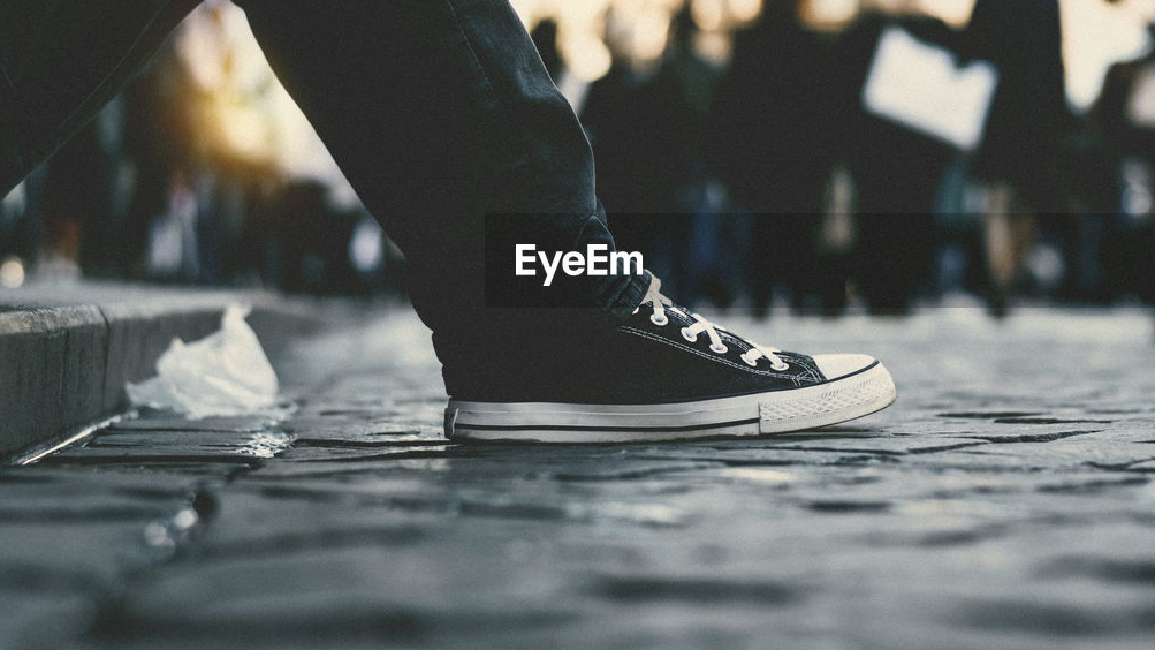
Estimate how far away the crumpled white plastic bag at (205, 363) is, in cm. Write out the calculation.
Edge pixels: (126, 386), (279, 386)
True span ~ 28.2 cm
Span in the image = 279 - 126 = 153 px
Focal length ~ 1560 px
Depth = focal length * true span / span in the image = 1560 * 28.2 / 153 = 287.5 cm
